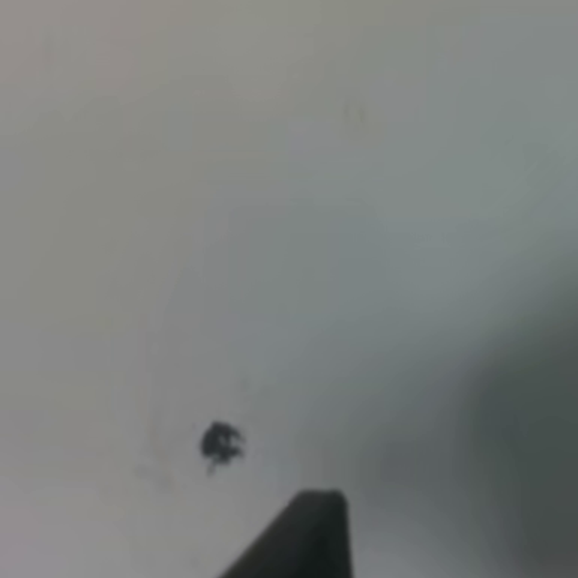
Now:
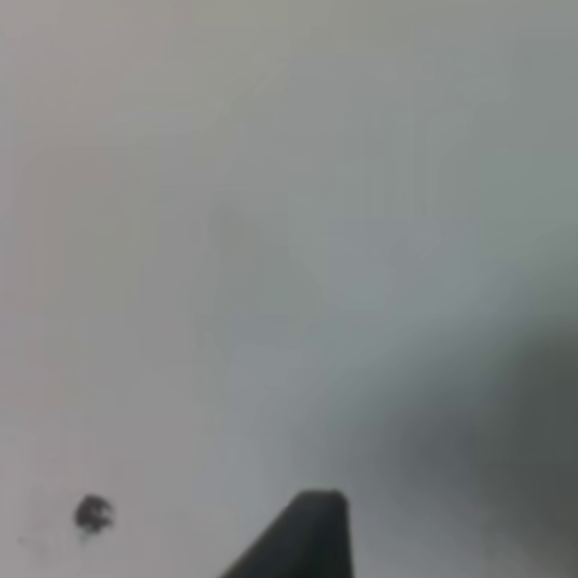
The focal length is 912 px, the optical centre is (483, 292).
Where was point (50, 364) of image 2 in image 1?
[170, 279]
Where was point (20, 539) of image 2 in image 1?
[141, 468]
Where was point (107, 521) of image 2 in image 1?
[236, 451]
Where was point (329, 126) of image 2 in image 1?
[470, 25]
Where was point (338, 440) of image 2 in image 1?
[483, 371]
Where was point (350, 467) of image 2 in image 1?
[497, 401]
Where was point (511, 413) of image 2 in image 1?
out of view
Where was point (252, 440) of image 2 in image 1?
[391, 368]
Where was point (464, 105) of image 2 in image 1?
out of view
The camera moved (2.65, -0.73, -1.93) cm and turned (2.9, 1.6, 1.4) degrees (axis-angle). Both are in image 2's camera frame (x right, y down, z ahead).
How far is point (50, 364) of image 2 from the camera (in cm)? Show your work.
Match in image 1: (170, 279)
Lens distortion: small
Corrected for the turn = (170, 279) rotated by (-2.9, -1.6, -1.4) degrees = (141, 333)
Parallax in x = 141 - 50 = 91 px
Pixels from centre = 141 - 483 = -342 px
Depth = (focal length · move right - pixels from centre · move ahead) / parallax = (912 · 2.65 - (-342) · (-1.93)) / 91 = (2416.8 - 660.06) / 91 = 1756.74 / 91 = 19.3 cm
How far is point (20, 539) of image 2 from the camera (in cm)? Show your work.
Match in image 1: (141, 468)
Lens distortion: small
Corrected for the turn = (141, 468) rotated by (-2.9, -1.6, -1.4) degrees = (113, 527)
Parallax in x = 113 - 20 = 93 px
Pixels from centre = 113 - 483 = -370 px
Depth = (focal length · move right - pixels from centre · move ahead) / parallax = (912 · 2.65 - (-370) · (-1.93)) / 93 = (2416.8 - 714.1) / 93 = 1702.7 / 93 = 18.3 cm
